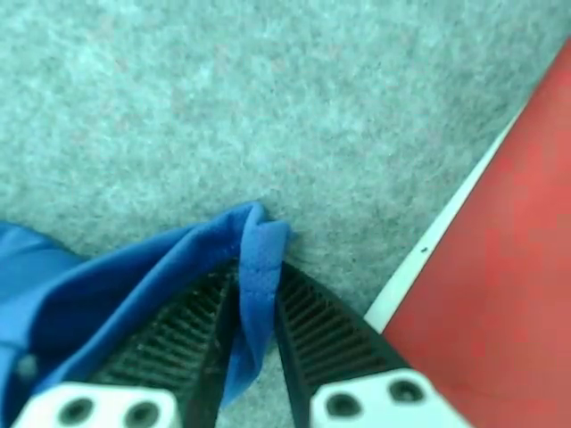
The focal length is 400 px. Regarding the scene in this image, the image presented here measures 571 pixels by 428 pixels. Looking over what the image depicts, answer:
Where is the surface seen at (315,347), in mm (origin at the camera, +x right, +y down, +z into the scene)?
(8, 31, 91)

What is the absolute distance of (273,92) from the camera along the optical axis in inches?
4.13

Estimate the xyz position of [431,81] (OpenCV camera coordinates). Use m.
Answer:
(0.039, -0.033, 0.105)

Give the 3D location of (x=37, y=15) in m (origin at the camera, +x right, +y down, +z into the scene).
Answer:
(-0.059, -0.047, 0.099)

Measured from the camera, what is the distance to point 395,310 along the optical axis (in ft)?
0.407

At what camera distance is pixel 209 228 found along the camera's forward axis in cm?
11.3

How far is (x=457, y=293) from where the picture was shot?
0.120 metres

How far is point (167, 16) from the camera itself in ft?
0.326

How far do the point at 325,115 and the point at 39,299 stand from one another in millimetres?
85

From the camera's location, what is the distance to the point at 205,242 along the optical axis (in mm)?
115

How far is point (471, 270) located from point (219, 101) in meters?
0.086

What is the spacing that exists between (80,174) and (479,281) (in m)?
0.116

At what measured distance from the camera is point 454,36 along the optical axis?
10.2cm

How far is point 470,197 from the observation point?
11.4cm

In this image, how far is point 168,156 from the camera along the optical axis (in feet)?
0.356

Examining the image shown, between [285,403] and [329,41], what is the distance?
112 mm

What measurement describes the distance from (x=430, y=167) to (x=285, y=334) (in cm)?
5.9
